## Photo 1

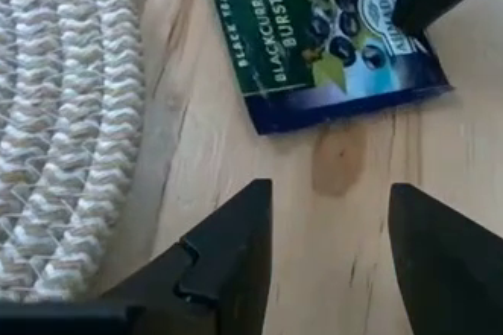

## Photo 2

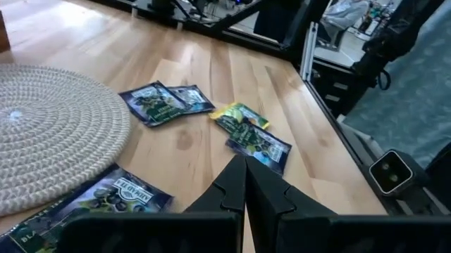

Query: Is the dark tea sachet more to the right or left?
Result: Left
